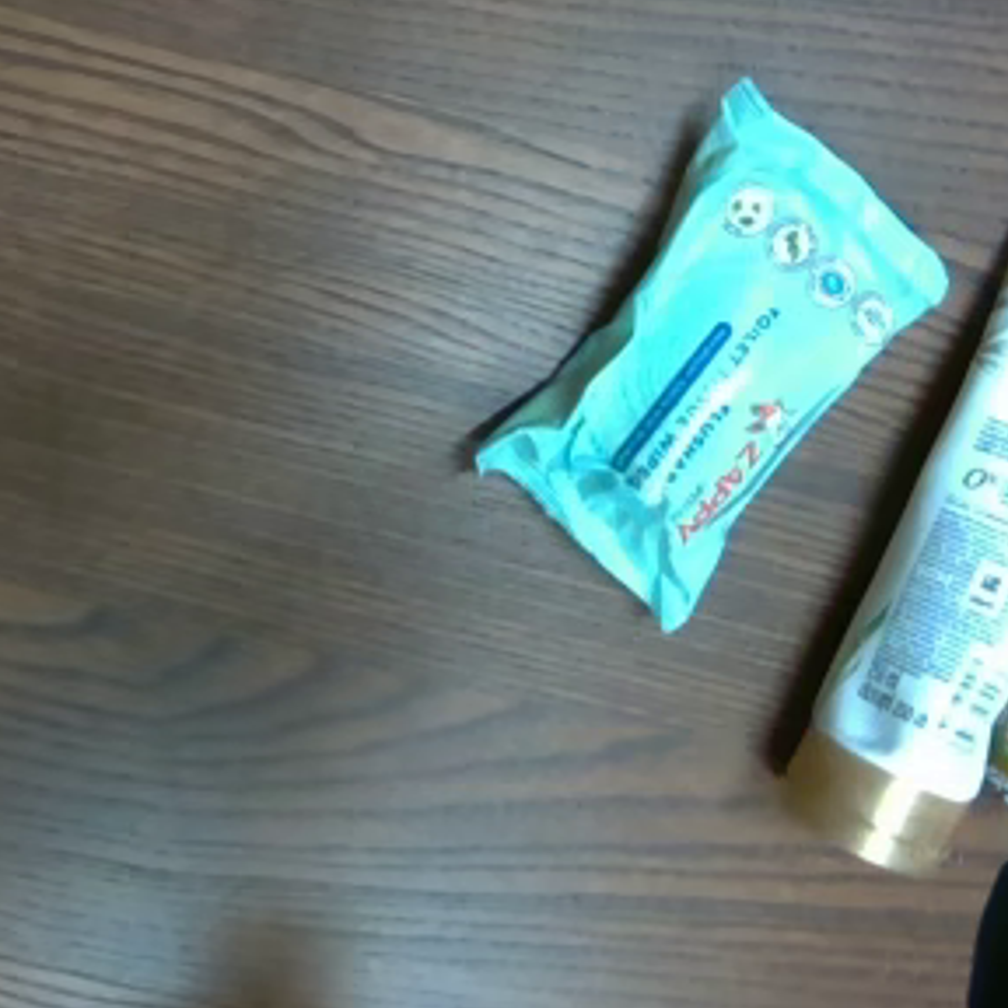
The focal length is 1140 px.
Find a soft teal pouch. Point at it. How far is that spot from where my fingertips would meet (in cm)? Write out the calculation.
Where the fingertips would meet: pixel (347, 923), depth ≈ 9.5 cm
Soft teal pouch: pixel (645, 446), depth ≈ 31.0 cm
Forward = object depth - fingertip depth = 31.0 - 9.5 = 21.5 cm
Right of the fingertips ≈ 7.9 cm
Down from the fingertips ≈ -5.4 cm
Distance = sqrt(forward^2 + right^2 + down^2) = sqrt(21.5^2 + 7.9^2 + (-5.4)^2) = 23.5 cm
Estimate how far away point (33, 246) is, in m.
0.332
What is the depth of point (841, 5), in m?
0.323
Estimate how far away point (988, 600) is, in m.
0.306
